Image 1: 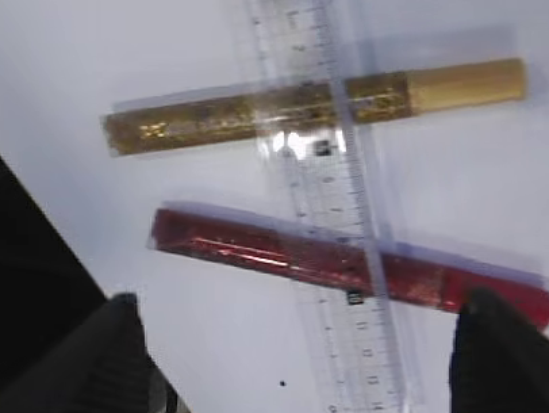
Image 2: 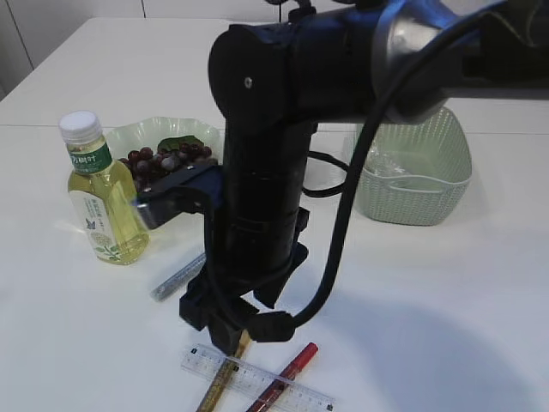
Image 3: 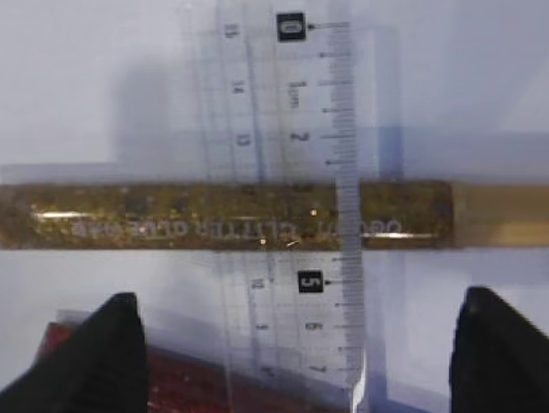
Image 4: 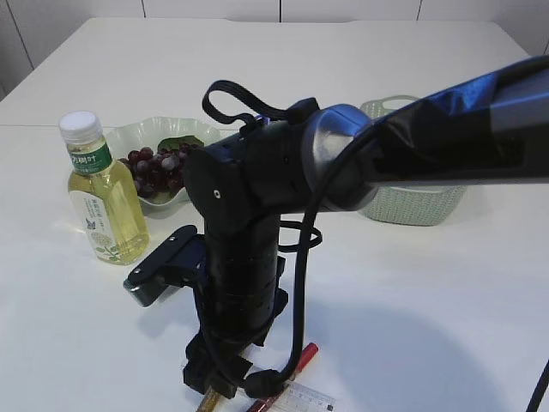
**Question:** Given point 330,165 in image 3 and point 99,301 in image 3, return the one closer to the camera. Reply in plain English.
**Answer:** Checking point 330,165 in image 3 against point 99,301 in image 3, the one with less depth is point 330,165 in image 3.

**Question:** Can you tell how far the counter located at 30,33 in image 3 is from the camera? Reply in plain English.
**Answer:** The counter located at 30,33 in image 3 lies at roughly 13.7 cm from the camera.

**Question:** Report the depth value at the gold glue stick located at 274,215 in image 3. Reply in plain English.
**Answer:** Measured from the camera, the gold glue stick located at 274,215 in image 3 is 13.2 cm away.

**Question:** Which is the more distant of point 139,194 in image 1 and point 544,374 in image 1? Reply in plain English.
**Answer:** Comparing how far point 139,194 in image 1 and point 544,374 in image 1 are from the camera, the farther is point 139,194 in image 1.

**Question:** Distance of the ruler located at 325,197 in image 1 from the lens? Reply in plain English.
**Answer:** From where the picture was taken, the ruler located at 325,197 in image 1 is about 20.8 cm away.

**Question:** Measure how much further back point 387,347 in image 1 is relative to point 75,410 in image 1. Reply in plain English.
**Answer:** Along the viewing axis, point 387,347 in image 1 lies beyond point 75,410 in image 1 by 13.2 cm.

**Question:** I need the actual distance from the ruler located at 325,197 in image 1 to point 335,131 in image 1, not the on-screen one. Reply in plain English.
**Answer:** From the ruler located at 325,197 in image 1 to point 335,131 in image 1 it is 2.4 cm.

